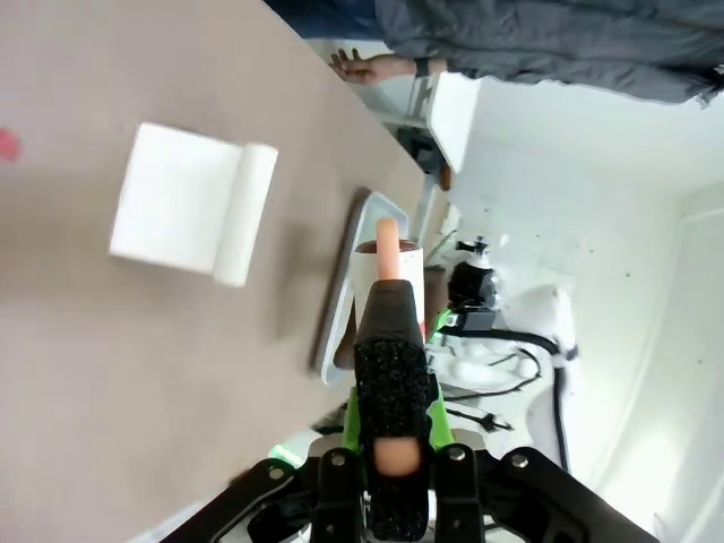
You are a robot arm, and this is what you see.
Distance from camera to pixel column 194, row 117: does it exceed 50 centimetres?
no
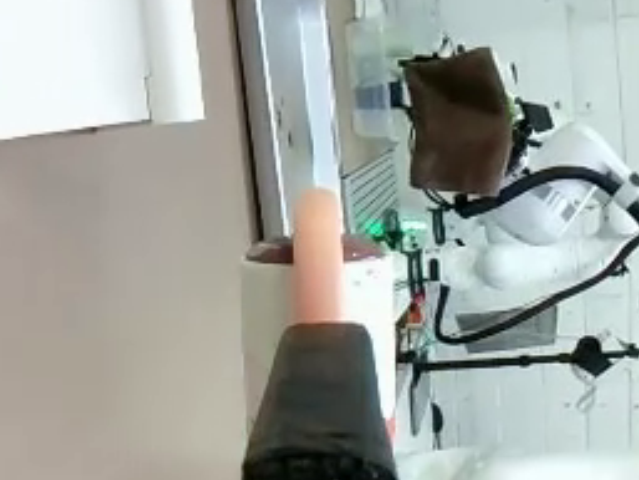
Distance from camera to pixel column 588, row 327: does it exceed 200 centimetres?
yes
